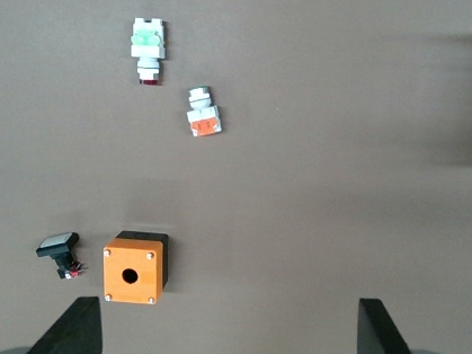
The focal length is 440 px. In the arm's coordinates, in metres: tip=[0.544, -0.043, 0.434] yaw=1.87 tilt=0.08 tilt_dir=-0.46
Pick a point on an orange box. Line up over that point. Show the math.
Orange box: pixel (136, 255)
Where the gripper would land: (267, 156)
Offset right in the picture ≈ -0.171 m
Offset up in the picture ≈ -0.121 m
Picture right, in the arm's axes = (cos(yaw), sin(yaw)) = (cos(1.87), sin(1.87)) = (-0.295, 0.956)
Picture up, in the arm's axes = (-sin(yaw), cos(yaw)) = (-0.956, -0.295)
Move = offset right × picture right + offset up × picture up = -0.171 × (-0.295, 0.956) + (-0.121) × (-0.956, -0.295) = (0.166, -0.128) m
Goal = tip + move = (0.544, -0.043) + (0.166, -0.128) = (0.710, -0.171) m
Distance to move = √(0.166² + (-0.128)²) = 0.210 m
Lined up before moving (within 0.02 m)? 0.210 ≥ 0.02, so no
